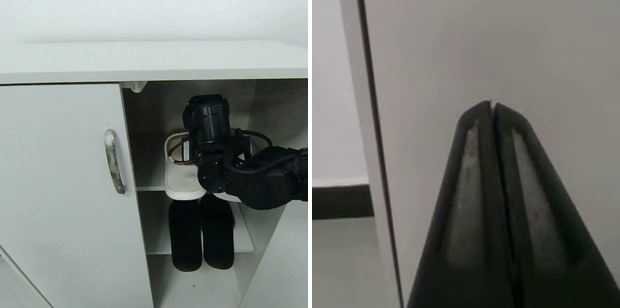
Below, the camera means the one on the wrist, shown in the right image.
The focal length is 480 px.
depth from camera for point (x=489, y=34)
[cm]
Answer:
26.7cm
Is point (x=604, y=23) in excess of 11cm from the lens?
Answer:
Yes
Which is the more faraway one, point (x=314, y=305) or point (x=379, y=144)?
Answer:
Point (x=314, y=305)
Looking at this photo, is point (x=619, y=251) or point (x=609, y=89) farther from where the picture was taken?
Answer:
Point (x=619, y=251)
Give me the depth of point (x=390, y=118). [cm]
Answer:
29.6cm
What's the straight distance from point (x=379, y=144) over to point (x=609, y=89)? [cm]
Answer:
15.0cm
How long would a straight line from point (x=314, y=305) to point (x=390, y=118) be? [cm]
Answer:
48.9cm
